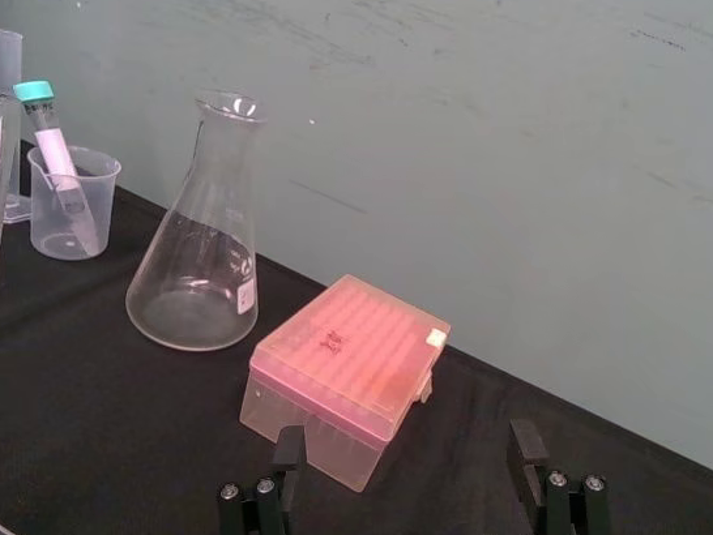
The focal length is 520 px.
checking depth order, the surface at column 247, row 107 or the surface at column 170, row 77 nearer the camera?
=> the surface at column 247, row 107
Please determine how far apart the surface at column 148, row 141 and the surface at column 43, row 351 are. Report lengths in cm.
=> 55.7 centimetres
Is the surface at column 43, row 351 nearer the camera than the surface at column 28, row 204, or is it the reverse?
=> the surface at column 43, row 351
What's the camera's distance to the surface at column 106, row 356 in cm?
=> 30.8 centimetres
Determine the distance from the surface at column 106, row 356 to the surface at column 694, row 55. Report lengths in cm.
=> 59.0 centimetres
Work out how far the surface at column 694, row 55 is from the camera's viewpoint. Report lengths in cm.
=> 50.0 centimetres
